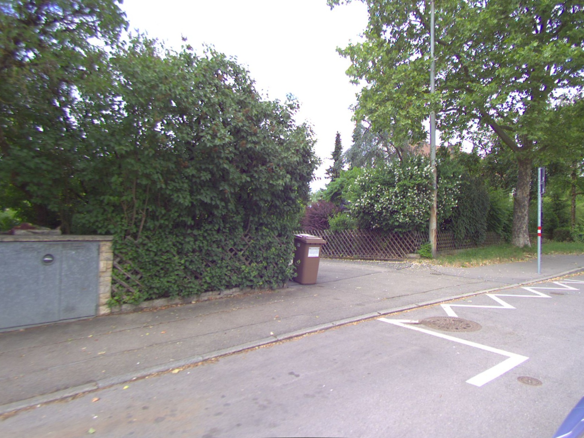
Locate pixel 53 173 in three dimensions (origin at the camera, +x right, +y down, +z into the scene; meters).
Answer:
(-3.44, -0.63, 5.36)

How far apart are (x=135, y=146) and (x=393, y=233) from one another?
9.72m

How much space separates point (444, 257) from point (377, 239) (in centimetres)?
243

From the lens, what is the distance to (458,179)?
40.5 ft

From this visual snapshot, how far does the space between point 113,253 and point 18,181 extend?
4.99 feet

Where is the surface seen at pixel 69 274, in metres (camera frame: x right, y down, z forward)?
(-3.05, 0.73, 5.11)

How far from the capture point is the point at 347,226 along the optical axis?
1461 centimetres

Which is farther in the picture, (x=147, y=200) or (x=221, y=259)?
(x=221, y=259)

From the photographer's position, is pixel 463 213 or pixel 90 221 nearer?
pixel 90 221

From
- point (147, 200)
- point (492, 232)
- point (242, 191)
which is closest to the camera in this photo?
point (147, 200)

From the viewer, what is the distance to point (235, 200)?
21.5 ft

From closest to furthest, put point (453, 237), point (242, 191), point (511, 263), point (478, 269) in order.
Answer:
point (242, 191), point (478, 269), point (511, 263), point (453, 237)

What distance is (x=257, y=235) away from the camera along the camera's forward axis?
23.3 feet

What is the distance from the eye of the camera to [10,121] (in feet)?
20.4

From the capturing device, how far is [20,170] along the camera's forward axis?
5.17 metres

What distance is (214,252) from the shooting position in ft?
21.1

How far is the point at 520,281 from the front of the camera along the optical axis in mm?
8582

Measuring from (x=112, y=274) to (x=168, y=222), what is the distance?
109 centimetres

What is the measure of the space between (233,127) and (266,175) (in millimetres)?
1085

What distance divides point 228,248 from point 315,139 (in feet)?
9.19

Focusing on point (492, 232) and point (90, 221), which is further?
point (492, 232)

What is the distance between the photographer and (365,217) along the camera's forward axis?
1291cm

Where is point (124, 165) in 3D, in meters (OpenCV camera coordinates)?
(-2.29, -0.71, 5.04)
